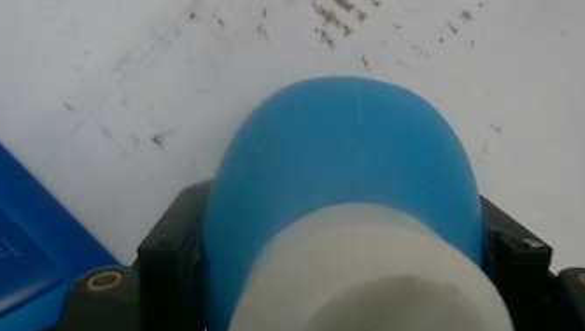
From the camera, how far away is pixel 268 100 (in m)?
0.095

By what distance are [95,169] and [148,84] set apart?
0.062m

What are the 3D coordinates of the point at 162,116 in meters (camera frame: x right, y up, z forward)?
(-0.079, 0.030, 0.230)

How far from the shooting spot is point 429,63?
0.742ft

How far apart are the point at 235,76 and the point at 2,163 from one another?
5.73 inches

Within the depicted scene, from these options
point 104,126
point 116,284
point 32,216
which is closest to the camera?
point 116,284

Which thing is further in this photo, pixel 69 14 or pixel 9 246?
pixel 69 14

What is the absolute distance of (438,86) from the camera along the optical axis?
0.746ft

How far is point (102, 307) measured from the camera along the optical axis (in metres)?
0.062

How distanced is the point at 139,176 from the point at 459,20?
21.2 cm

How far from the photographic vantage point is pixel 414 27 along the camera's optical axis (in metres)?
0.224

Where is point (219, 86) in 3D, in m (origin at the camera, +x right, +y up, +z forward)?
(-0.043, 0.047, 0.228)

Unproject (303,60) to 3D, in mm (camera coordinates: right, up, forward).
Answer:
(7, 62, 226)

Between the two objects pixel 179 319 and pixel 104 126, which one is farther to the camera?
pixel 104 126

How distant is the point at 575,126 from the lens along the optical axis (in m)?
0.229

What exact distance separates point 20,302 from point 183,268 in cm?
13.9

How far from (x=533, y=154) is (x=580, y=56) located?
2.42 inches

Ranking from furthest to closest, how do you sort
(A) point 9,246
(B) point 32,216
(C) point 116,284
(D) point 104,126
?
(D) point 104,126, (B) point 32,216, (A) point 9,246, (C) point 116,284

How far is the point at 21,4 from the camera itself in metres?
0.224

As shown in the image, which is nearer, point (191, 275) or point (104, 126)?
point (191, 275)

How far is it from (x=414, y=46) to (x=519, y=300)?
0.181 metres

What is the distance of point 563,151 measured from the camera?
0.758 feet

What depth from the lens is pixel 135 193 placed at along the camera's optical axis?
235mm
